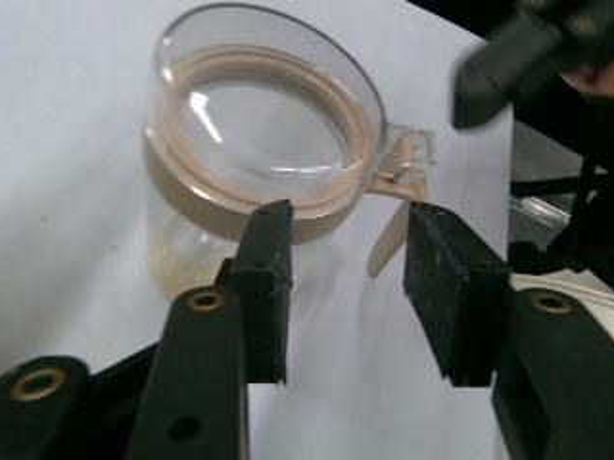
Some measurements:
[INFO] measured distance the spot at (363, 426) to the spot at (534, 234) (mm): 1281
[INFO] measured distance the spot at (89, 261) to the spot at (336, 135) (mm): 127
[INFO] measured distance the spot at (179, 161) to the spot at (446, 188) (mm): 215
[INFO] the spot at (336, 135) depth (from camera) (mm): 153
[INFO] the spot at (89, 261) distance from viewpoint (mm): 190
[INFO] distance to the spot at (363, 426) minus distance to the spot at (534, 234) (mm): -1087
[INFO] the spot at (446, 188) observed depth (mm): 288
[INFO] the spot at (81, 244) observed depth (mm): 193
